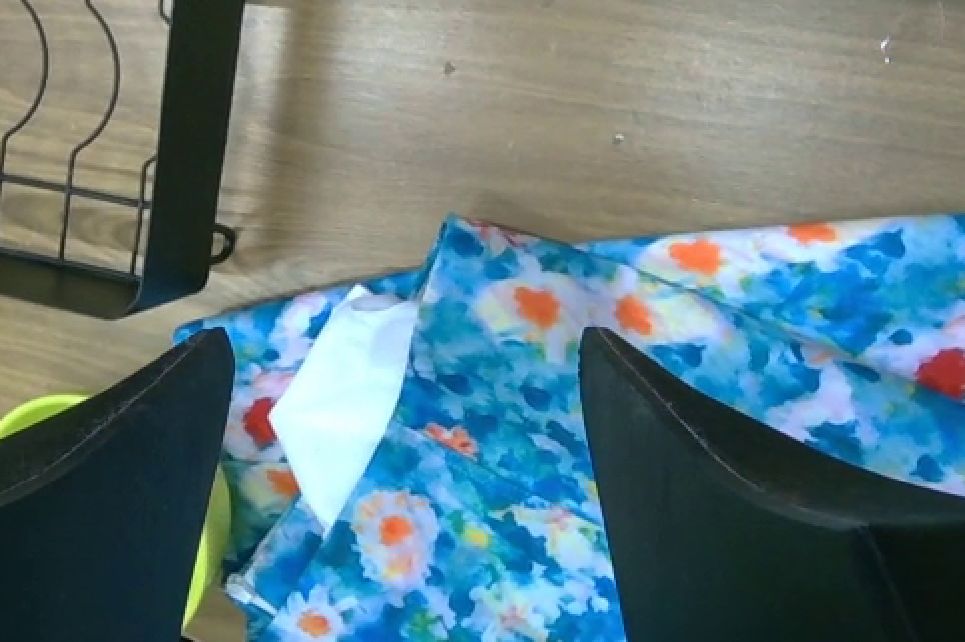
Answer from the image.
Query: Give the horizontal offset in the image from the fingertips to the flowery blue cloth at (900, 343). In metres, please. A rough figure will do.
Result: 0.17 metres to the right or so.
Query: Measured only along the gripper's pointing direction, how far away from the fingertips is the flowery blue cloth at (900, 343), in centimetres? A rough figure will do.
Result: Approx. 7 centimetres.
